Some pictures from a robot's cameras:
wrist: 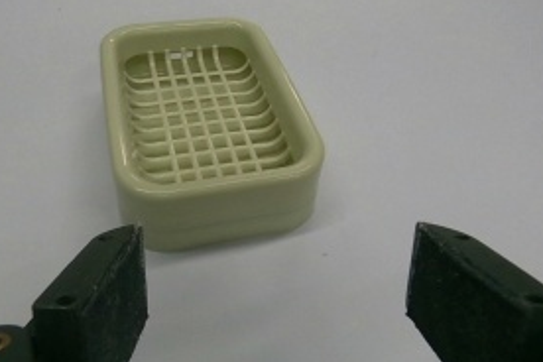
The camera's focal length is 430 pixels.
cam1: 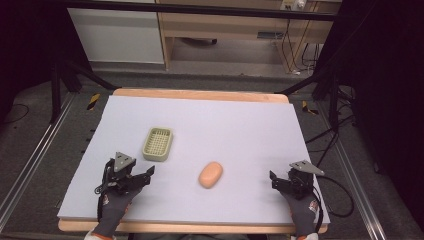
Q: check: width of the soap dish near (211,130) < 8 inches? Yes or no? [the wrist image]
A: yes
